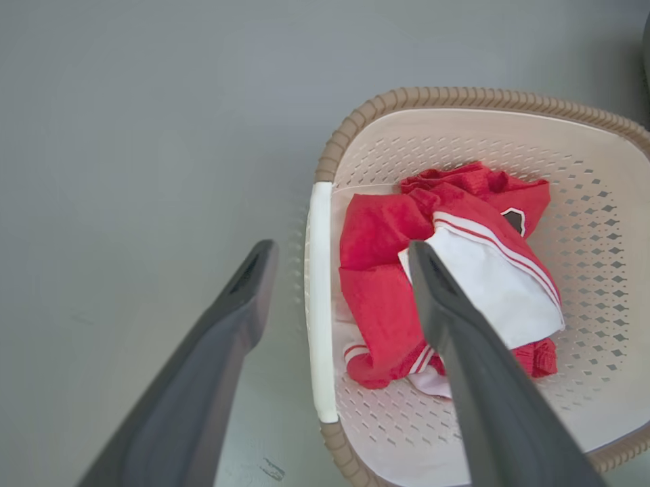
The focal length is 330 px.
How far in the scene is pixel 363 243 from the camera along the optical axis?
0.254 meters

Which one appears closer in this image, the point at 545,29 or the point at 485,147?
the point at 485,147

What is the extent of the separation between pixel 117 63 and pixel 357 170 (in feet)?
0.721

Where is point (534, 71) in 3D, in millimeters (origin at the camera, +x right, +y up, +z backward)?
(259, 213, -387)

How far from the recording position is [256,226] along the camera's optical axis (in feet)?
0.947

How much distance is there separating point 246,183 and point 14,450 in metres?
0.266

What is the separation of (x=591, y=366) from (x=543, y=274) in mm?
86

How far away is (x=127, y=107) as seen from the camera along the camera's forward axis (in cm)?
26.6

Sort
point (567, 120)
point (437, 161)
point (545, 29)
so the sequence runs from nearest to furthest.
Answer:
point (567, 120) → point (437, 161) → point (545, 29)

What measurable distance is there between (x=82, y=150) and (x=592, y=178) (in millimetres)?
405

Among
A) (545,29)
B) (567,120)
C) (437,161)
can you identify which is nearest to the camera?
(567,120)

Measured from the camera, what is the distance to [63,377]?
24.6 cm

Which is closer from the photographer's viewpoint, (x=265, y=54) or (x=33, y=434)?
(x=33, y=434)

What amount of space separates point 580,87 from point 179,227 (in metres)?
0.505

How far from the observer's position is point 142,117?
0.883 ft

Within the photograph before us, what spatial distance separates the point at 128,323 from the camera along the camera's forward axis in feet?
0.851

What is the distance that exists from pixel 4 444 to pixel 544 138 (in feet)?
1.501

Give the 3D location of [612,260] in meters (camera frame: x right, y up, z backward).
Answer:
(0.227, -0.014, -0.249)

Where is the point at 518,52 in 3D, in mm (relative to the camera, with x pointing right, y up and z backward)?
(237, 235, -382)

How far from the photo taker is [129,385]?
0.257 metres

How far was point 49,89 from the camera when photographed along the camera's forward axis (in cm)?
25.1

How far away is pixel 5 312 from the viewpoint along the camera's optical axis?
23.7 cm
